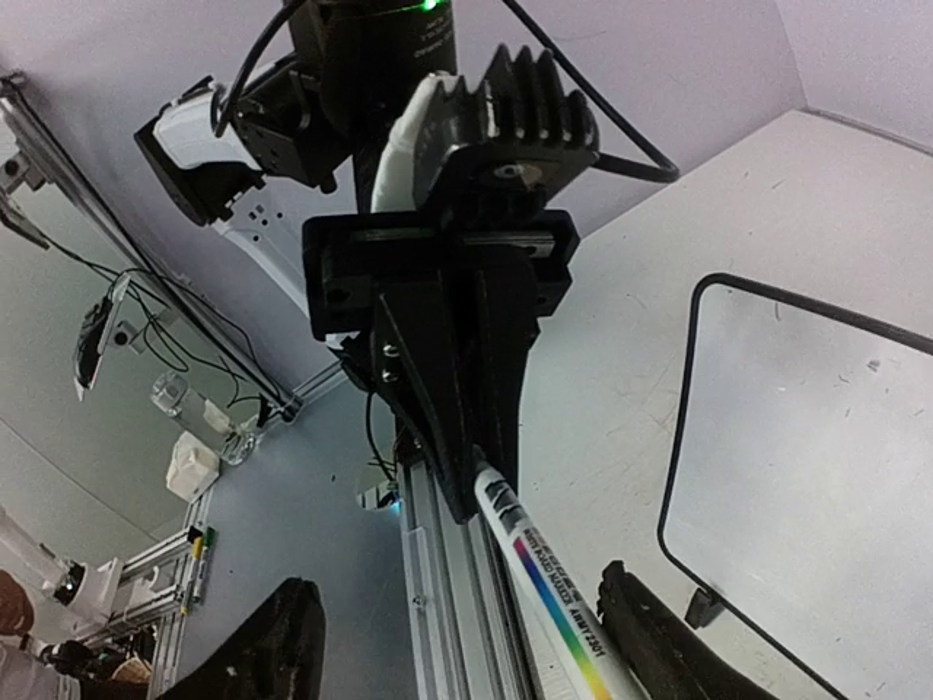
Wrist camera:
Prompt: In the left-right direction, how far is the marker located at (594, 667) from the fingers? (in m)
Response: right by 0.023 m

